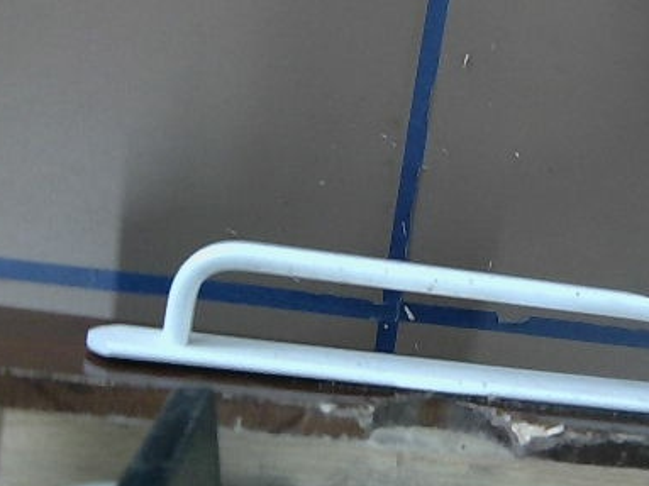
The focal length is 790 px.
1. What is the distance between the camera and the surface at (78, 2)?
36.5 centimeters
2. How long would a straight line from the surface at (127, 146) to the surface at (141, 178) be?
1.6 centimeters
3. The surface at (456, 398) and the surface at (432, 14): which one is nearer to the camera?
the surface at (456, 398)
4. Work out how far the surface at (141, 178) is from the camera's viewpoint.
37.9 centimeters
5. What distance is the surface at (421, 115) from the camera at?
37.7 centimeters
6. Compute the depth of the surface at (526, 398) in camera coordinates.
23.2 centimeters
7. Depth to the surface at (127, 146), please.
37.7 centimeters
